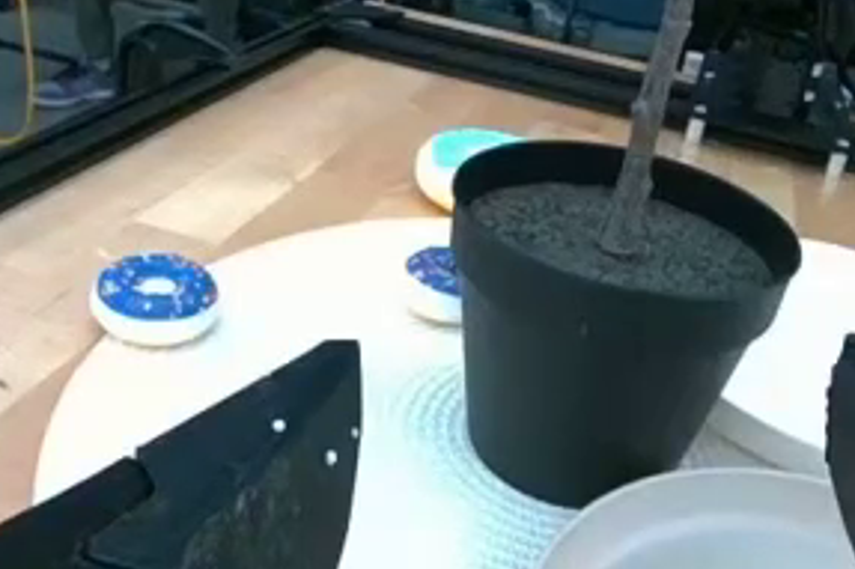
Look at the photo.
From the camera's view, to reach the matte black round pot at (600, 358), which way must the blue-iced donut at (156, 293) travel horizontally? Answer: Right.
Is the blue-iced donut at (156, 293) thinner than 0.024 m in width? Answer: No.
